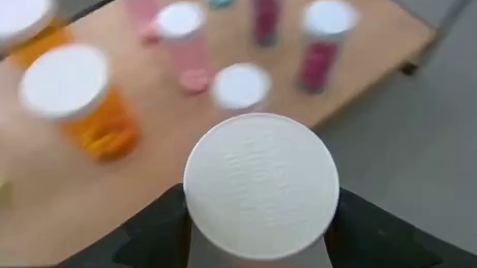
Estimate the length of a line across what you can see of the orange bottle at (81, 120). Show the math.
Physical span ≈ 7.2 cm
Endpoints: (50, 50), (99, 160)
Span in pixels = √((99 − 50)² + (160 − 50)²) = 120 px
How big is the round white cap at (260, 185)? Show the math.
Physical span ≈ 4.4 cm
Endpoints: (207, 132), (315, 240)
Span in pixels = √((315 − 207)² + (240 − 132)²) = 153 px
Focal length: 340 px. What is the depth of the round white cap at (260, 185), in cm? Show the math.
Distance = focal length × physical span ÷ span in pixels = 340 × 4.4 ÷ 153 = 9.8 cm
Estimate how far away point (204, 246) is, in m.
0.23
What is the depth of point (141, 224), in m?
0.08
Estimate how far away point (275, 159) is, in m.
0.10
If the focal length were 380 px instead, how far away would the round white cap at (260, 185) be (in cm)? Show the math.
Distance = focal length × physical span ÷ span in pixels = 380 × 4.4 ÷ 153 = 10.9 cm
